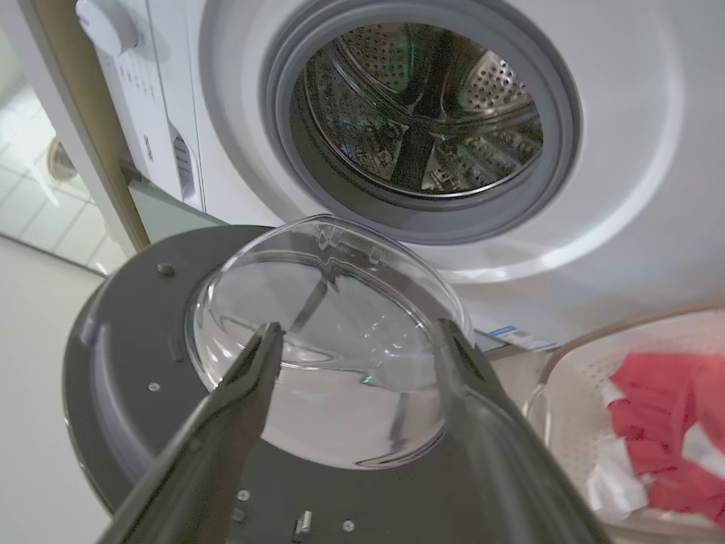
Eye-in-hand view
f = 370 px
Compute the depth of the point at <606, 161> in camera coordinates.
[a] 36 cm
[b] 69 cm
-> a
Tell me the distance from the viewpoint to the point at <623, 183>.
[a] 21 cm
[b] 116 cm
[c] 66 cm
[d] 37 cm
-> d
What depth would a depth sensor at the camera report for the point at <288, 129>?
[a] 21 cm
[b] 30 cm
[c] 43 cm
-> c
